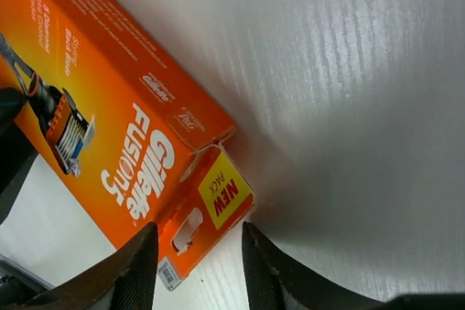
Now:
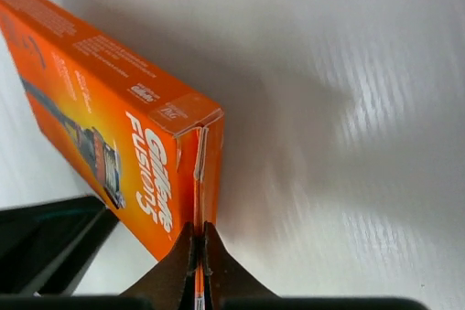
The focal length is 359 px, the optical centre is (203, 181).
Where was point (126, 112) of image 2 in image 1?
moved
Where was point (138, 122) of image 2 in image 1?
moved
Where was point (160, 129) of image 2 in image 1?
moved
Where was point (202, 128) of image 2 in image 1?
moved
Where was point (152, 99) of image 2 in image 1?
moved
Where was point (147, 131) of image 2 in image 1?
moved
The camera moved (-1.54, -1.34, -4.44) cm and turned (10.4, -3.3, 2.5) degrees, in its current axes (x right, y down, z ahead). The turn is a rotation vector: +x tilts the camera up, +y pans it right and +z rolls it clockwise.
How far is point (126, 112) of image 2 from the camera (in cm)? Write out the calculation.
Match in image 1: it moved, so can't triangulate
Depth: about 13.7 cm
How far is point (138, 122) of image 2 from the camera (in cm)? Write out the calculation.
Match in image 1: it moved, so can't triangulate
Depth: about 13.3 cm
